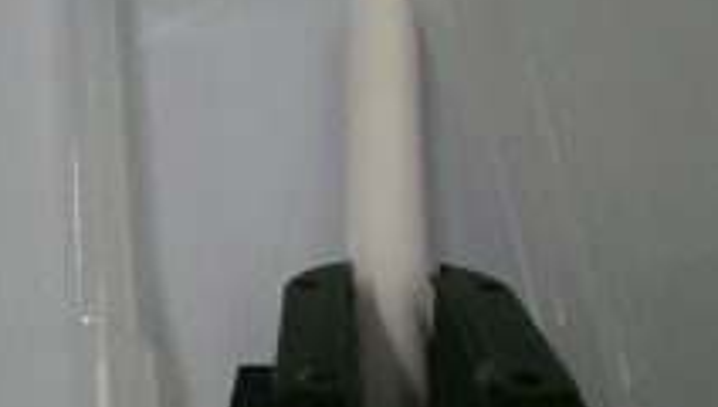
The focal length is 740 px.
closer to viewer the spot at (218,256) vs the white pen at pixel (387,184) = The white pen at pixel (387,184)
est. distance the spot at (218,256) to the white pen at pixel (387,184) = 1.6 in
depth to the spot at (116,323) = 4.9 in
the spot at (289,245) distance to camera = 5.1 in
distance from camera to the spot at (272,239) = 5.1 in
